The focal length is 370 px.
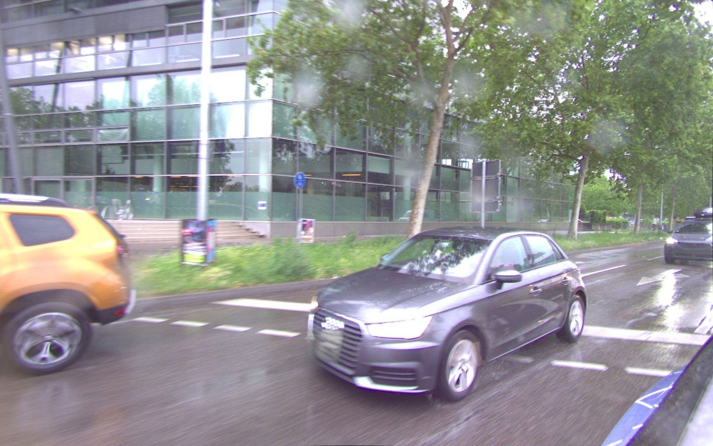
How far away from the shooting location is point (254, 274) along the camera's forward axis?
758 cm

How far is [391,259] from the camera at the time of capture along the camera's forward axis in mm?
4560

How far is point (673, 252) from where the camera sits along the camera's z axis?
44.1 feet

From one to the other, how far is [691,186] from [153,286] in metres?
49.5

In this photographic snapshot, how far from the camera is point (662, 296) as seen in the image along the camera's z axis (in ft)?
24.1

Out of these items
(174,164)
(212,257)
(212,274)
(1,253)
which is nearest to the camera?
(1,253)

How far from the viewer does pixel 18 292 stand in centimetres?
340

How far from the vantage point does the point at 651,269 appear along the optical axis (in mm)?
11536

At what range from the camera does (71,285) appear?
3.63 metres

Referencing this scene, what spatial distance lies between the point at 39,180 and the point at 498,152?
29.7m

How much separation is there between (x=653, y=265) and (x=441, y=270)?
11.2 metres

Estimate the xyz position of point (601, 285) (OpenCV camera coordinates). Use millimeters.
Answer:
(5763, 1481, 8503)

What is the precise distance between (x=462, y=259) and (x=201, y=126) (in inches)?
227

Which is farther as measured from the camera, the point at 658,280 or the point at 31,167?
the point at 31,167

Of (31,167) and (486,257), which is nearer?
(486,257)

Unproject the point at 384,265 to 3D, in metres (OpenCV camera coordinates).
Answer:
(0.41, 0.56, 4.61)

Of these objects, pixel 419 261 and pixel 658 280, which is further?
pixel 658 280

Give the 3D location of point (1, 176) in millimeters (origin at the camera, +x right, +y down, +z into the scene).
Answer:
(-23612, -2727, 24828)

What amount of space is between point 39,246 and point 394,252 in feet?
12.2

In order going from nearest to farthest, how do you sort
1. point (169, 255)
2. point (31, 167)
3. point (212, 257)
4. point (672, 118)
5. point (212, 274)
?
1. point (212, 274)
2. point (212, 257)
3. point (169, 255)
4. point (672, 118)
5. point (31, 167)

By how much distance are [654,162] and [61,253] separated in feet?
130

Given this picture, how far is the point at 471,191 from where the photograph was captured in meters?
17.2

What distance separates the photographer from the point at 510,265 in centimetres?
428
